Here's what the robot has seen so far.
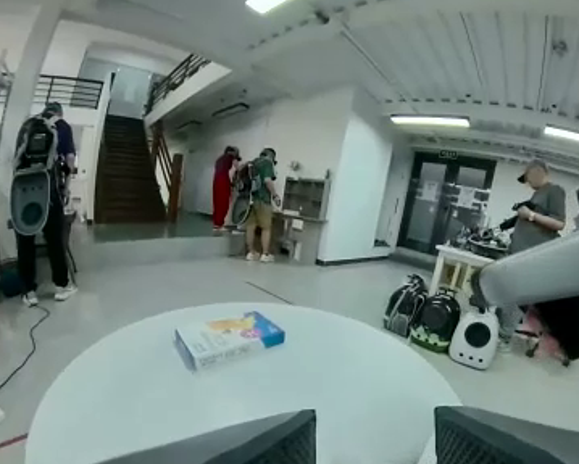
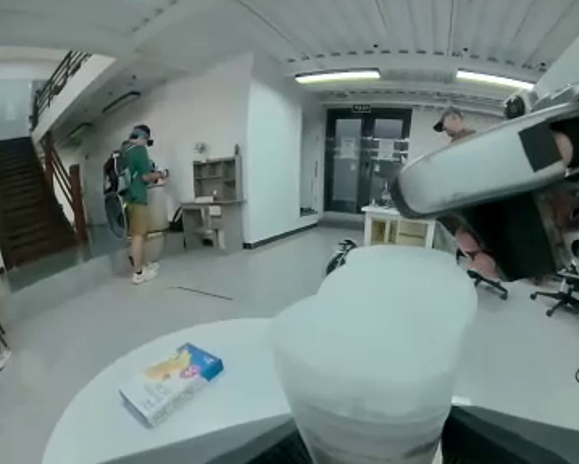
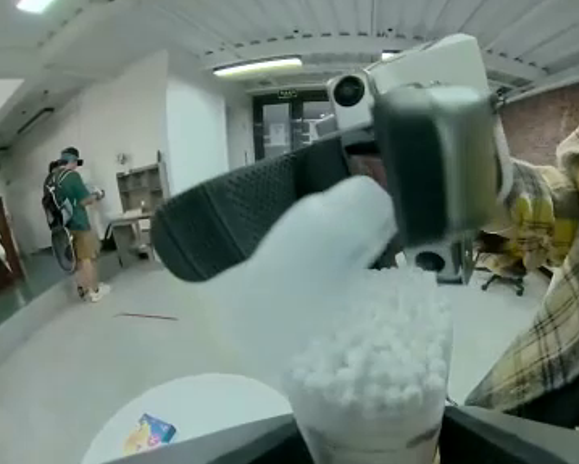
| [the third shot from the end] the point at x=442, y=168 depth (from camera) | 15.3ft |
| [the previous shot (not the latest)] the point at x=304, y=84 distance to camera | 14.3ft |
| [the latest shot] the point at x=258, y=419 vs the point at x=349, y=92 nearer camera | the point at x=349, y=92 |
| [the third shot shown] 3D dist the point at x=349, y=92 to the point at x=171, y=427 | 1.9ft |
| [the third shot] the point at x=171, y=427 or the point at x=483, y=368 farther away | the point at x=483, y=368 |
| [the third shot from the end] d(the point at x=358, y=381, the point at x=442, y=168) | 18.5ft |
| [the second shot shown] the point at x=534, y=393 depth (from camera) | 2.1ft |
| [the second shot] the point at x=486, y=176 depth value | 0.3ft |
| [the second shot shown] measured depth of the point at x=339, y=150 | 17.7ft |
